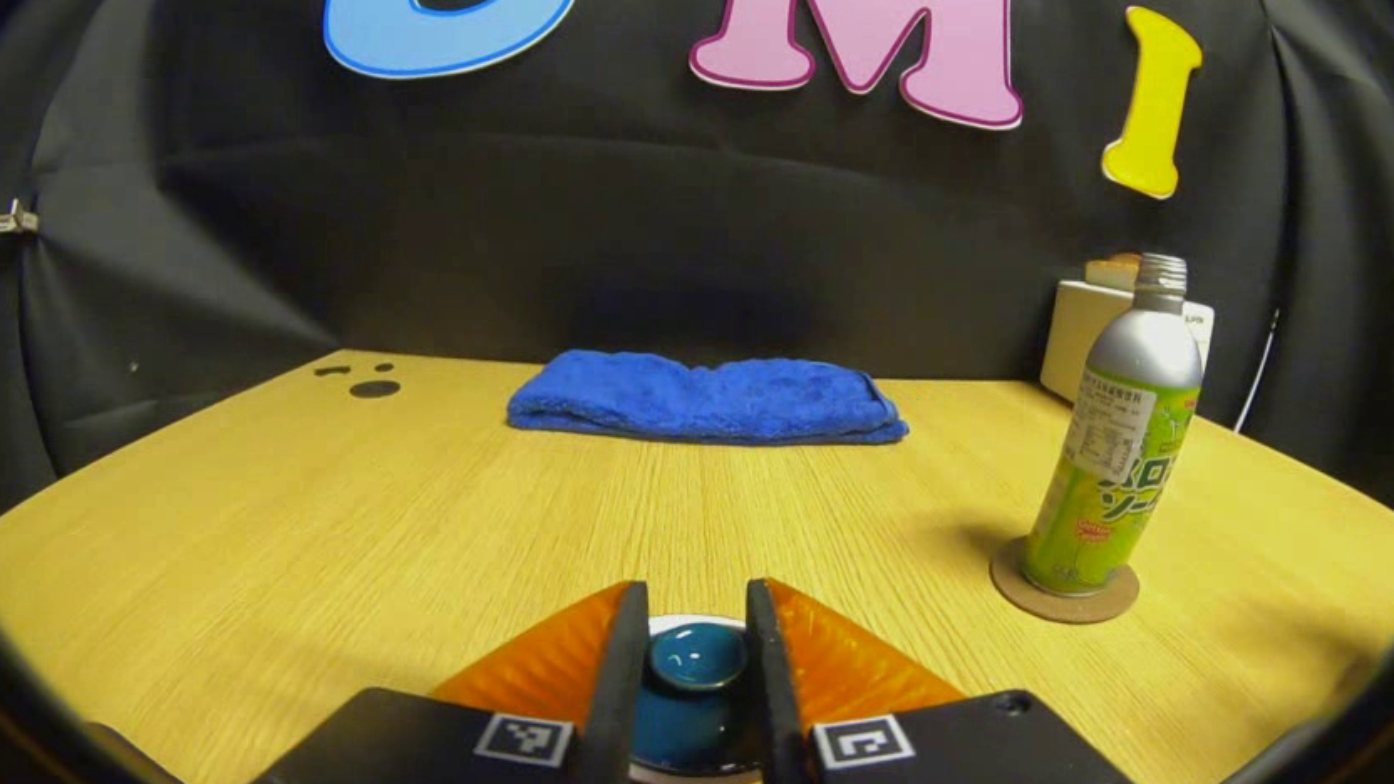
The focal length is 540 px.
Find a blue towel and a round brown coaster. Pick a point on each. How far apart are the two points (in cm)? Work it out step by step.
Blue towel: pixel (764, 402), depth ≈ 50.2 cm
Round brown coaster: pixel (1108, 603), depth ≈ 19.4 cm
Difference in the image plane ≈ 18.4 cm
Depth difference = 50.2 - 19.4 = 30.8 cm
Total distance = sqrt(difference in the image plane^2 + depth difference^2) = sqrt(18.4^2 + 30.8^2) = 35.9 cm
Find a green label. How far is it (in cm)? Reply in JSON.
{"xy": [1130, 422], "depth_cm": 18.4}
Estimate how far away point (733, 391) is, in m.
0.55
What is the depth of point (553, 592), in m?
0.23
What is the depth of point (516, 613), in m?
0.21
